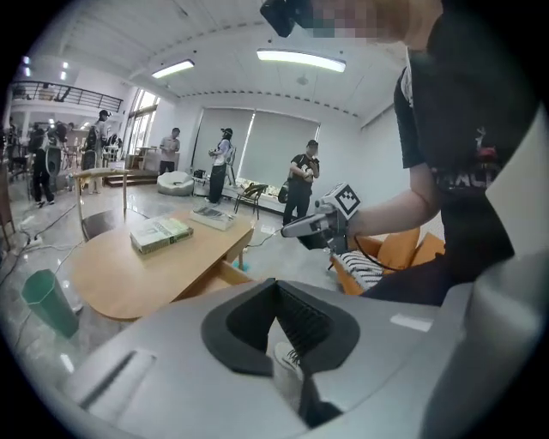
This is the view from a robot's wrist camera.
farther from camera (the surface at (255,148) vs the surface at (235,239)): surface at (255,148)
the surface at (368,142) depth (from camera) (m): 2.23
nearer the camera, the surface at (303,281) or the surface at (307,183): surface at (303,281)
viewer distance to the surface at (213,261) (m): 0.47
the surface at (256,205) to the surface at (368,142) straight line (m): 2.97
